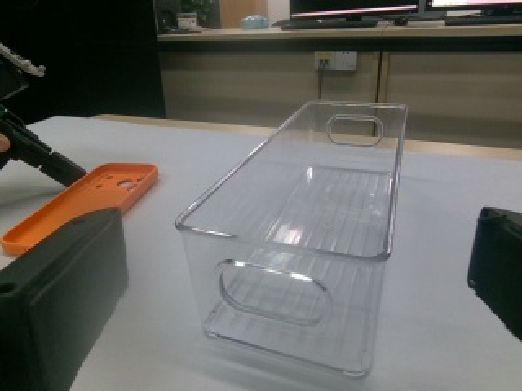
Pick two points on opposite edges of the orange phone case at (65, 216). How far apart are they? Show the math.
Real size: about 16.2 cm
Edge pixels: (7, 251), (152, 164)
Size in the image = sqrt((152 - 7)^2 + (251 - 164)^2) = 169 px
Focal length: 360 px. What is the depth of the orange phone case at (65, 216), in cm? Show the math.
Distance = focal length * real size / size in the image = 360 * 16.2 / 169 = 34.5 cm
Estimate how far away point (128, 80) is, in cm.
144.5
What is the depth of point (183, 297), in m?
0.229
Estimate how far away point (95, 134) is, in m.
0.555
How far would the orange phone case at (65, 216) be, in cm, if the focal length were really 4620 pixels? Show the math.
Distance = focal length * real size / size in the image = 4620 * 16.2 / 169 = 442.9 cm
